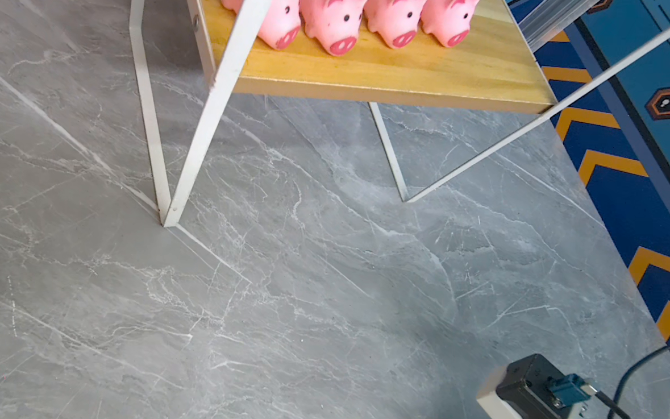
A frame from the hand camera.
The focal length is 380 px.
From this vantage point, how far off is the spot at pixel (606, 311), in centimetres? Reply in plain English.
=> The spot at pixel (606, 311) is at a depth of 60.9 centimetres.
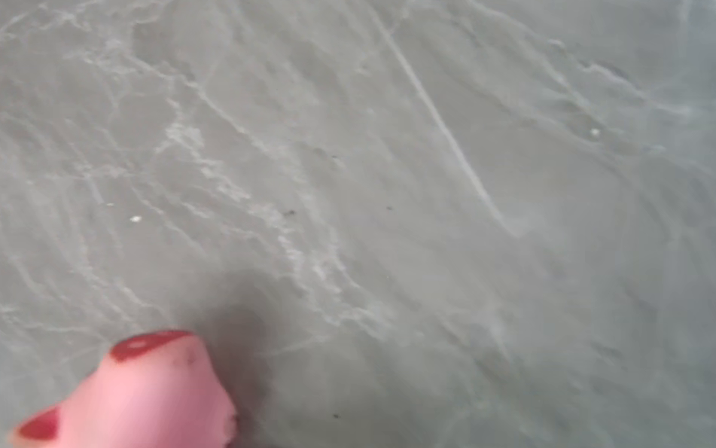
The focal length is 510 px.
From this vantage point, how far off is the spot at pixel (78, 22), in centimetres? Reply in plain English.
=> The spot at pixel (78, 22) is at a depth of 14.3 centimetres.
